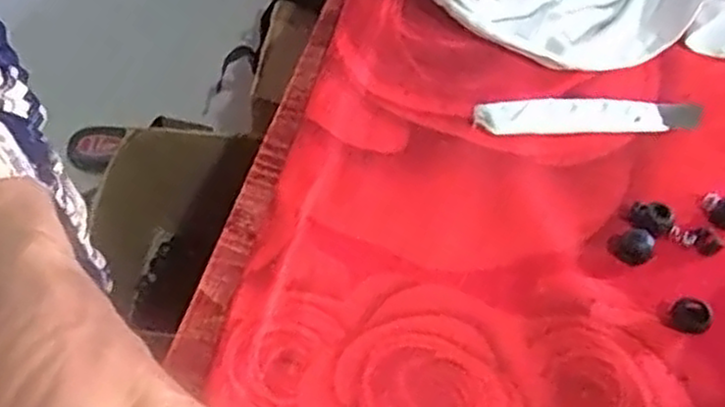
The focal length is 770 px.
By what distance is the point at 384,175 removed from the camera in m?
0.361

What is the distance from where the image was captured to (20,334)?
198mm

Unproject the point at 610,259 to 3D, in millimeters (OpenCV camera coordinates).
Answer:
(109, 25, 338)

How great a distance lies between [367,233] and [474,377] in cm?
7.8

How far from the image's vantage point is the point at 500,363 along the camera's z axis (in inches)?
11.97

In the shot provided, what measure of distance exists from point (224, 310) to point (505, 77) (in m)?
0.190

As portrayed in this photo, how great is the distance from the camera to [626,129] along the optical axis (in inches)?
15.36

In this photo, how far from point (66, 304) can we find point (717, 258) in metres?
0.276

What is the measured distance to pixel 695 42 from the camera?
0.424 metres

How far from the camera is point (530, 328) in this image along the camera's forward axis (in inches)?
12.32

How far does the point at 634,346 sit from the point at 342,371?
0.391 feet

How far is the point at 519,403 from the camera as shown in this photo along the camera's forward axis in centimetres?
29.6

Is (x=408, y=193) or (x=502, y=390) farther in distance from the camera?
(x=408, y=193)

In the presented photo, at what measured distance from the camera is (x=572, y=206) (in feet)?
1.172

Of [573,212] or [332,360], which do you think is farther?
[573,212]

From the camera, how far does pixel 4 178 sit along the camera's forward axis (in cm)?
25.5

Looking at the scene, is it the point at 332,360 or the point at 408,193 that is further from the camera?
the point at 408,193

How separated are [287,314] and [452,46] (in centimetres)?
18.3

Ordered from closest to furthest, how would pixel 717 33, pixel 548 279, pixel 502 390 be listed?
1. pixel 502 390
2. pixel 548 279
3. pixel 717 33

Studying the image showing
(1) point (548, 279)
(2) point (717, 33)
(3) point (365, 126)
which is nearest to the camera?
(1) point (548, 279)

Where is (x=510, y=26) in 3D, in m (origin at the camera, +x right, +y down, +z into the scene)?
(0.079, -0.094, 0.407)

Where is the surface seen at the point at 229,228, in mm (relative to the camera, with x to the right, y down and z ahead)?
(-60, 11, 342)

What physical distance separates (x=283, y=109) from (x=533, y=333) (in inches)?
6.65
